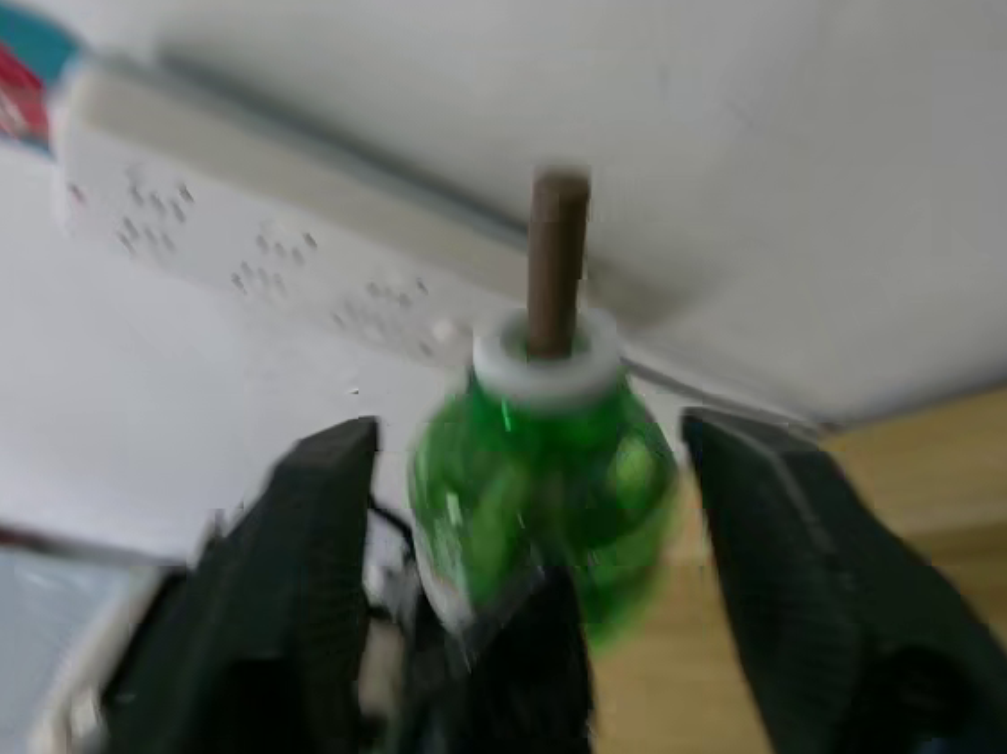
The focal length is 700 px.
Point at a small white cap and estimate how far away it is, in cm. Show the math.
Location: (538, 384)
Edge pixels: (473, 361), (622, 361)
Apparent span = 622 - 473 = 149 px
True span ≈ 2.1 cm
Depth = focal length * true span / apparent span = 700 * 2.1 / 149 = 9.9 cm
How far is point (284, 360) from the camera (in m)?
0.386
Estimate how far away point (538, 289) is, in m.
0.094
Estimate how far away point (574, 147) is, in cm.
22.7
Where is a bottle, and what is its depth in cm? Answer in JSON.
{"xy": [542, 464], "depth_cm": 9.5}
